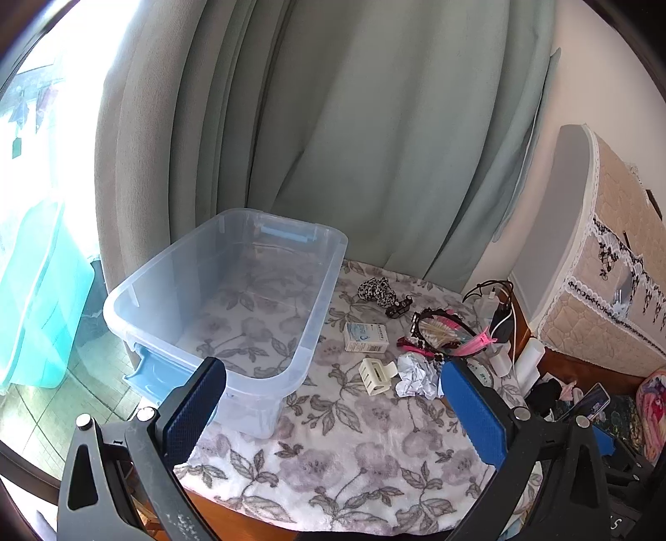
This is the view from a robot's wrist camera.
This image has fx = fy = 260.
Query: If I'm looking through this camera, how far away is point <327, 249>?
Result: Roughly 40.6 cm.
Query: Depth-wise, point <512, 252> or point <233, 427>: which comes first?
Result: Point <233, 427>.
Query: Give me the range from the camera to point <508, 271>.
Result: Roughly 58.4 cm.
Query: Report the depth difference of point <303, 293> with respect to point <176, 248>.
Result: Roughly 23.5 cm.
